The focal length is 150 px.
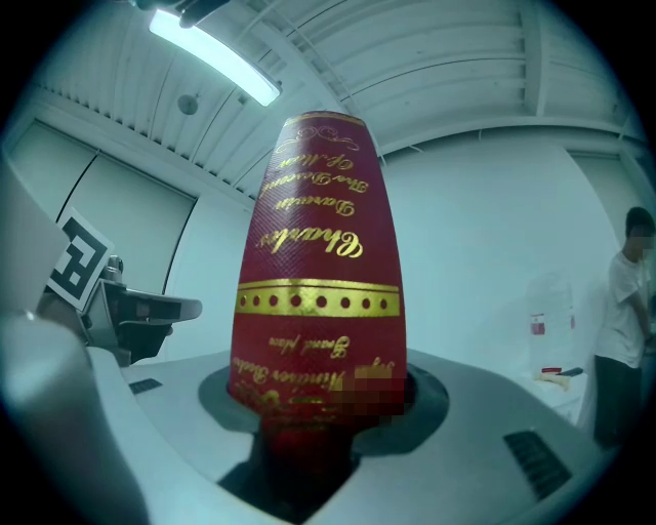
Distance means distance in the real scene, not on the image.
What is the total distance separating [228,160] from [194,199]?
0.756m

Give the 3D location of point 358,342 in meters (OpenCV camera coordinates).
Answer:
(0.011, 0.027, 0.049)

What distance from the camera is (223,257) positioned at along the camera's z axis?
187.0 cm

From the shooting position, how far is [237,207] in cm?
215.6

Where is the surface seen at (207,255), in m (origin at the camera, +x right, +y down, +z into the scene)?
(-1.507, -0.087, 1.685)

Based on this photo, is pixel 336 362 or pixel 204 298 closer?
pixel 336 362

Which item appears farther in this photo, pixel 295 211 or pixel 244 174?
pixel 244 174

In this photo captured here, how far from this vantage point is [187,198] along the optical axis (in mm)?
1645

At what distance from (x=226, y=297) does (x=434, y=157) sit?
283.6 centimetres

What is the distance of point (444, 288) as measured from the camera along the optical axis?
32.97 inches

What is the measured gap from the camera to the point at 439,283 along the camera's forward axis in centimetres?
86.7

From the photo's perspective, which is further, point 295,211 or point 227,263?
point 227,263

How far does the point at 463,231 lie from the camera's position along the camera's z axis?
85.5 cm

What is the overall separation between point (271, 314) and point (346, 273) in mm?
30

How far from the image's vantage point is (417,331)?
2.772 feet

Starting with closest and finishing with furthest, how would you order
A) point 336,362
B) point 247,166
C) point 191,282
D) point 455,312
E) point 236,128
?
point 336,362
point 455,312
point 236,128
point 191,282
point 247,166

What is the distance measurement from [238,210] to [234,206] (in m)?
0.090

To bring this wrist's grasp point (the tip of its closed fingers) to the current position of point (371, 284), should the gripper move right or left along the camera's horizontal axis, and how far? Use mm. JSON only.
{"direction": "right", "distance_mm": 23}

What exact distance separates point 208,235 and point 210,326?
116.2 cm

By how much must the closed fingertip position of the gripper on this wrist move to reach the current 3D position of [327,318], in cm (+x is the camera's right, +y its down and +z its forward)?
(0.7, -3.5, -5.8)

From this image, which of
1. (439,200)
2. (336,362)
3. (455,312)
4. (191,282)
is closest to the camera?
(336,362)

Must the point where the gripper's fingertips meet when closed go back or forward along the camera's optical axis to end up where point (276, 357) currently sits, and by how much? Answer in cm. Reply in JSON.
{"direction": "back", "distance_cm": 6.1}

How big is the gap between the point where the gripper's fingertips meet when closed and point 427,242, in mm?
1161

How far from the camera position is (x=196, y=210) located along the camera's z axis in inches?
63.48

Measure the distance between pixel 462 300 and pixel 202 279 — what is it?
2483 mm

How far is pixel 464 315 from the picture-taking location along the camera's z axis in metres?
0.715

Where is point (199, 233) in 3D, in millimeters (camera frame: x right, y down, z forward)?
(-1614, -374, 1630)
